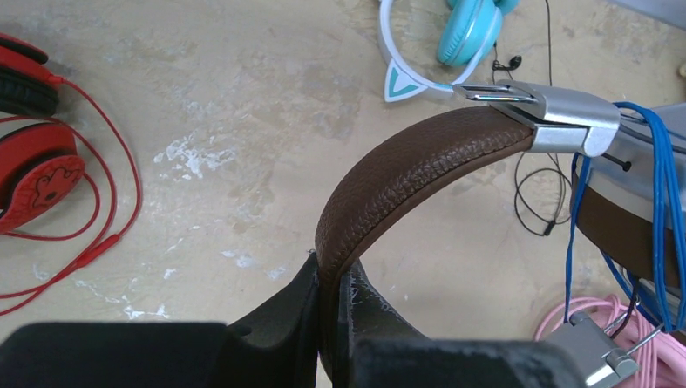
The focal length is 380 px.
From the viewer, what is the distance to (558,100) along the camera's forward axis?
102mm

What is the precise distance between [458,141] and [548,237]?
481mm

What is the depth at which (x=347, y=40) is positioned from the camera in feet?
1.462

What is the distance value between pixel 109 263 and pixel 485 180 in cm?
43.8

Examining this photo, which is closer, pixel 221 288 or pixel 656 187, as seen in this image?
pixel 656 187

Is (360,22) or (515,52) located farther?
(515,52)

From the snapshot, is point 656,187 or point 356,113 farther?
point 356,113

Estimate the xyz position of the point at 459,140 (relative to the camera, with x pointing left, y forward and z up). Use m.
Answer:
(-0.033, 0.103, 0.015)

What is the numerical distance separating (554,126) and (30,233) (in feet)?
1.417

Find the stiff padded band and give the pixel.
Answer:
(402, 177)

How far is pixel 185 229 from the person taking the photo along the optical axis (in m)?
0.387

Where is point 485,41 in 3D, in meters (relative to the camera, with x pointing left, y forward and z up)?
(-0.161, 0.418, 0.173)

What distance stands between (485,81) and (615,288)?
0.359 meters

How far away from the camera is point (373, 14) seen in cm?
45.6

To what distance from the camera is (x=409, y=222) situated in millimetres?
452

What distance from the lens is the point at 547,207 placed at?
508mm

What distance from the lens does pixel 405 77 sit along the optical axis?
0.426 m

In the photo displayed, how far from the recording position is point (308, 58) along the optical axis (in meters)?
0.432
